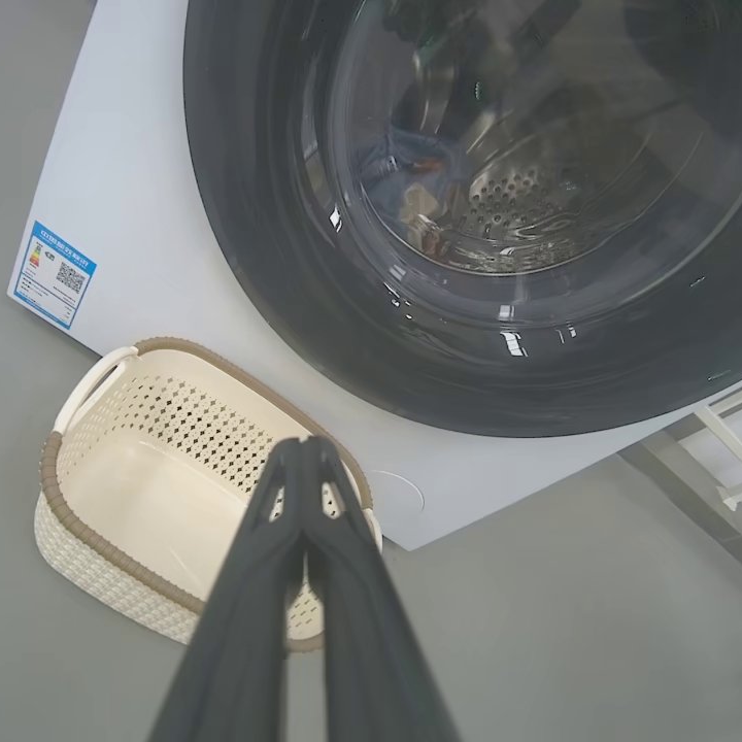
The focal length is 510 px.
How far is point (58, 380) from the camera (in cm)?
53.3
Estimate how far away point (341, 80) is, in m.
0.349
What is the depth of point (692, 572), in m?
1.178
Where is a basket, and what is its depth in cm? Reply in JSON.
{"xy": [165, 436], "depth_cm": 55.4}
